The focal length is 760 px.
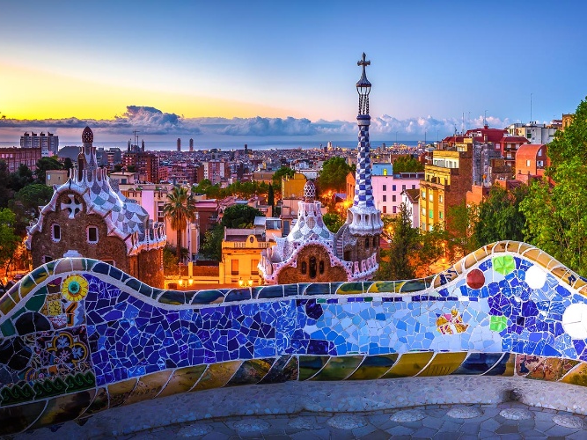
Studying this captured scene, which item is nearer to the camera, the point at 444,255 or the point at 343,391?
the point at 343,391

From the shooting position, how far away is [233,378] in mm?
6556

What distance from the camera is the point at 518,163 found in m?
52.9

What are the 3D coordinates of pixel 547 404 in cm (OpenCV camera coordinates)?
(216, 156, 643)

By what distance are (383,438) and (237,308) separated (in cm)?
170

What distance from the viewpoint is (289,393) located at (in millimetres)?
6512

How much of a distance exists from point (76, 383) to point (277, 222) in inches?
1492

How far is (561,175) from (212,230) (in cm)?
3417

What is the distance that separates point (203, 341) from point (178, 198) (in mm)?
33728

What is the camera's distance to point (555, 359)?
6696mm

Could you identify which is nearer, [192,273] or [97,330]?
[97,330]

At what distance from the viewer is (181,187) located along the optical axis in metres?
42.2

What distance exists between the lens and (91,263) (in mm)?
6290

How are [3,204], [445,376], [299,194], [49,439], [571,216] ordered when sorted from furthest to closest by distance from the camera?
[299,194], [3,204], [571,216], [445,376], [49,439]

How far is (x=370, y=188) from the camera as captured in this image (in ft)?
70.5

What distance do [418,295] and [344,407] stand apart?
1.27 m

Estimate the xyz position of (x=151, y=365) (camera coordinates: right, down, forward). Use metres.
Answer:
(-1.19, 1.23, 6.42)

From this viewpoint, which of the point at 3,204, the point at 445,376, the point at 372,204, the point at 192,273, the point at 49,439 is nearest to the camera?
the point at 49,439

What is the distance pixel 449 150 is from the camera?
64996mm

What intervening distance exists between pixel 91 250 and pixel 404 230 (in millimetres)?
9578

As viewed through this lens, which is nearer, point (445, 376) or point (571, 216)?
point (445, 376)

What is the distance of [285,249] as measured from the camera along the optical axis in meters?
20.3

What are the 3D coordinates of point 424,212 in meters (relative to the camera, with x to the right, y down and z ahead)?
(9.10, -0.52, 52.63)
